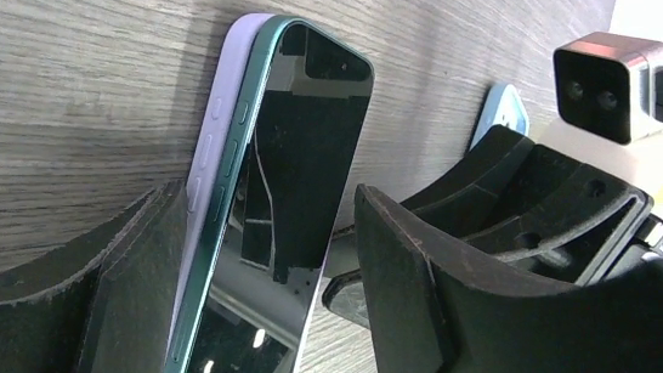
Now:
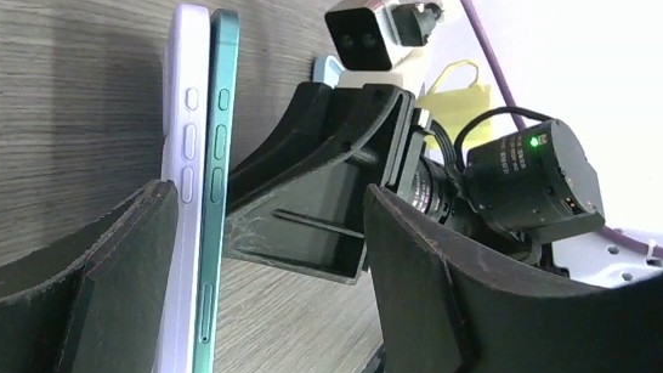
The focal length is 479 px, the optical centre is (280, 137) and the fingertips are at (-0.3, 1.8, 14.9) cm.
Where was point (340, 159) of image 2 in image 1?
[519, 256]
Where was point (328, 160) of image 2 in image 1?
[502, 252]
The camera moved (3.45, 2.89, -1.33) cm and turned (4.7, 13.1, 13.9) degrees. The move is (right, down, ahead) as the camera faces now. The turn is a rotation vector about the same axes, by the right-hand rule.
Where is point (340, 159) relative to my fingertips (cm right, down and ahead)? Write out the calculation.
Same point in image 1: (519, 256)
Lens distortion: small
Without the rotation = (519, 256) rotated by (-4.7, -13.1, -13.9) degrees = (422, 241)
Disparity in x = 422 - 340 = 82 px
Pixels from centre = 422 - 280 = 142 px
Depth = (focal length · move right - pixels from centre · move ahead) / disparity = (479 · 3.45 - 142 · (-1.33)) / 82 = (1652.55 - (-188.86)) / 82 = 1841.41 / 82 = 22.5 cm
Right of the camera = (x - centre x) · depth / focal length = (340 - 280) · 22.5 / 479 = 2.8 cm
Down from the camera = (y - centre y) · depth / focal length = (159 - 137) · 22.5 / 479 = 1.0 cm
Offset = (right, down, depth) - fingertips = (2.8, 1.0, 22.5) - (-0.3, 1.8, 14.9) = (3.1, -0.8, 7.6) cm
Would the fingertips close on that exact spot? no
